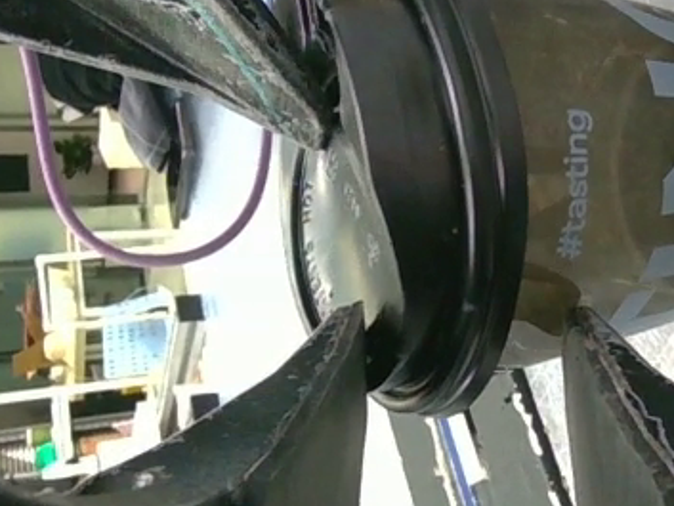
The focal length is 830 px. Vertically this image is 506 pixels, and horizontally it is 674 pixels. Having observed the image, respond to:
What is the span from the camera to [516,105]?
119mm

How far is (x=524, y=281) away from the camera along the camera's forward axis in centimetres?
12.8

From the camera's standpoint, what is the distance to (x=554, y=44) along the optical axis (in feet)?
0.43

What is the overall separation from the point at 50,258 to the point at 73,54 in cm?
510.7

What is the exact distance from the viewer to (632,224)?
0.14 m

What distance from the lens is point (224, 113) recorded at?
715 mm

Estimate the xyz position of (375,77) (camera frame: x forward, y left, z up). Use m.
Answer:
(0.124, -0.006, 0.026)

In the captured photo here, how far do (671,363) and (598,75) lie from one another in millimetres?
114

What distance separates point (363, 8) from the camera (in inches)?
5.04

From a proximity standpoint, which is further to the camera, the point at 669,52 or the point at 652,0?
the point at 652,0

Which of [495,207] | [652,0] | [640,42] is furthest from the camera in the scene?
[652,0]

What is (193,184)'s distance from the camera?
33.69 inches

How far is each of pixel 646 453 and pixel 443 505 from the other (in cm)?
28.8

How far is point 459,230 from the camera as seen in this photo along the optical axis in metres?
0.12

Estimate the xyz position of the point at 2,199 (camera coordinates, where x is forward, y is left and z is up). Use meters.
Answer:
(5.590, 2.051, 0.342)

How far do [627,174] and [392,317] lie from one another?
4.6cm

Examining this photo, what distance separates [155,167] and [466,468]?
0.65 m

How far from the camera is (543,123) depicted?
125mm

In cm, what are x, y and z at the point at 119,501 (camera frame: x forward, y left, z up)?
(6.7, 1.6, -1.9)

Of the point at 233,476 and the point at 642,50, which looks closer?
the point at 233,476

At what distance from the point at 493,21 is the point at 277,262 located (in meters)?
0.46

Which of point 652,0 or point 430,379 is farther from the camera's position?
point 652,0

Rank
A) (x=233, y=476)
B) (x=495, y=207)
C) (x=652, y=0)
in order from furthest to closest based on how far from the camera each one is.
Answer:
(x=652, y=0) > (x=495, y=207) > (x=233, y=476)
